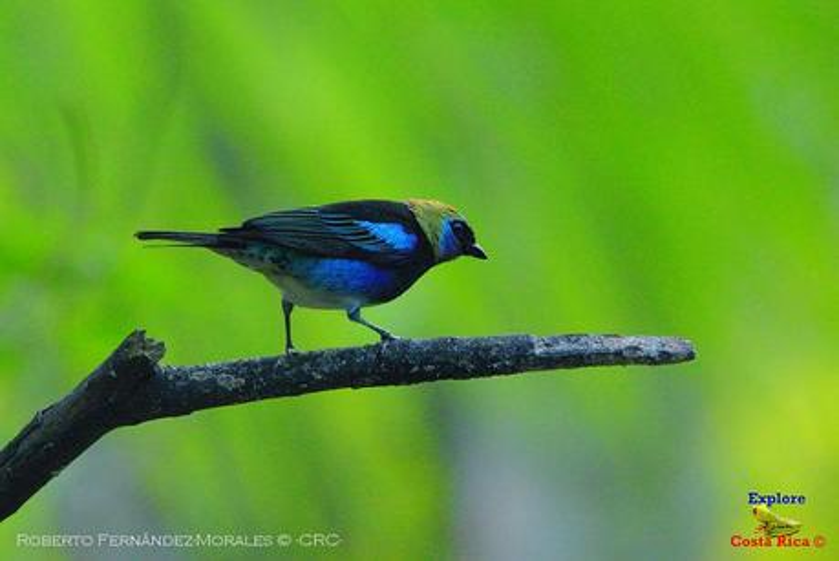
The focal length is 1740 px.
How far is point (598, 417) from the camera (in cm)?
37.4
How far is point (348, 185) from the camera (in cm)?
35.5
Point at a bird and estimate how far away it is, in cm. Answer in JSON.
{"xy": [340, 251], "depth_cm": 62.6}
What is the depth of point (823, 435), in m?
0.405
